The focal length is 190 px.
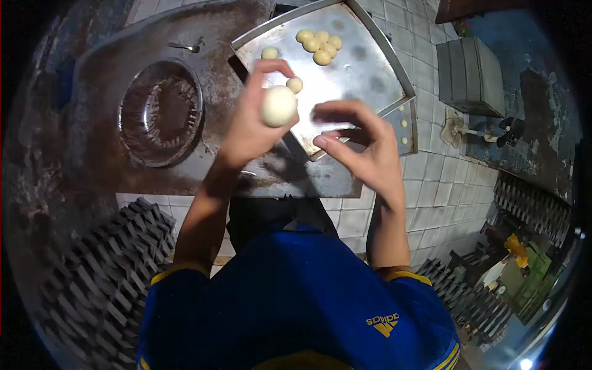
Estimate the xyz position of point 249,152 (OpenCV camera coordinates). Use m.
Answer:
(-0.060, -0.046, 0.243)

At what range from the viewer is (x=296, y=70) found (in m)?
0.519

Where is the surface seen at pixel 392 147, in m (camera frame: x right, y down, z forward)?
(0.117, -0.049, 0.208)

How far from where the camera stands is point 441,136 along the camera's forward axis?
1.515 meters

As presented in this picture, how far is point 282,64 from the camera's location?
0.185 m

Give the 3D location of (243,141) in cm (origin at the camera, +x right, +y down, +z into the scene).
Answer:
(-6.5, -5.7, 23.0)

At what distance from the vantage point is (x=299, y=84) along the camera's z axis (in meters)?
0.522

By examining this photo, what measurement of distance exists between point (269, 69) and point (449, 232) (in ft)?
9.523

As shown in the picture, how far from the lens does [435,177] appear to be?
5.399 ft

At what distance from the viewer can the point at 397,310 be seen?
19.7 cm

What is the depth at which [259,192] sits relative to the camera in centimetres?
68.0

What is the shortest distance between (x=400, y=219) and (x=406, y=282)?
0.368 ft

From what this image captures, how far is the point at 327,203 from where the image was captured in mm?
1582

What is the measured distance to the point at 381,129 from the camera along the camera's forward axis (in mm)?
200

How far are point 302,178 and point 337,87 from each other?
342 millimetres

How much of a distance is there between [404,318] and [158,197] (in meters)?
1.794
